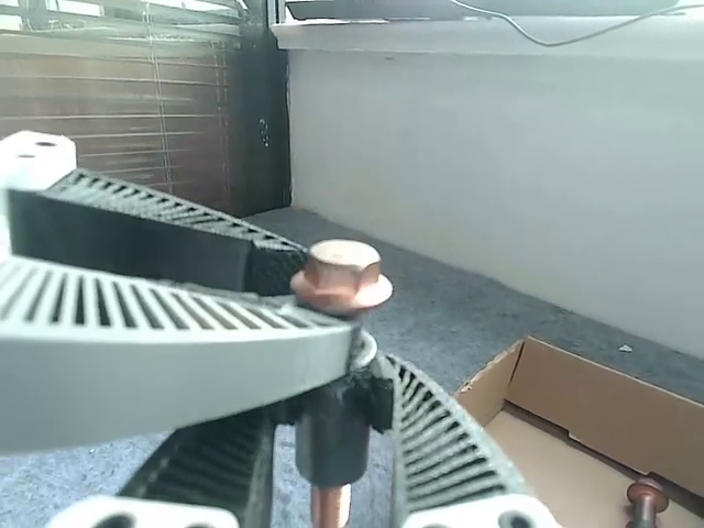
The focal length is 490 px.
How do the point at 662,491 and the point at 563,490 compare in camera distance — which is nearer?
the point at 662,491

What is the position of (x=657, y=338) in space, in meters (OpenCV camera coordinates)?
(0.268, 0.068, 0.456)

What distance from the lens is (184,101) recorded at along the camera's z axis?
26.07 inches

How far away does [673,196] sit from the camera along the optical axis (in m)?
0.418

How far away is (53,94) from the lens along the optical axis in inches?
22.39

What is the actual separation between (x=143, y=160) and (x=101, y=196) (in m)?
0.596

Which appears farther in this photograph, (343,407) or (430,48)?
(430,48)

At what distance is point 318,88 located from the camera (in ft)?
2.283

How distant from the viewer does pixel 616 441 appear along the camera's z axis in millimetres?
317

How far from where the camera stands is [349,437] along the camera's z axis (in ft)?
0.374

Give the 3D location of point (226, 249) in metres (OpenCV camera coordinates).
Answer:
(-0.035, -0.004, 0.125)

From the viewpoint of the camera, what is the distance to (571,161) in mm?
472

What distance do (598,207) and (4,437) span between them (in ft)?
1.606

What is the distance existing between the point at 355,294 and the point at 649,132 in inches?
16.08

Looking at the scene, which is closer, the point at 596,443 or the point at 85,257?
the point at 85,257

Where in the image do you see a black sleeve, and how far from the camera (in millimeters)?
(332, 424), 111 millimeters

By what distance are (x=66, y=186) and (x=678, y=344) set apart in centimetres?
48.9

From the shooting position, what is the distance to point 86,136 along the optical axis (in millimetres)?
608
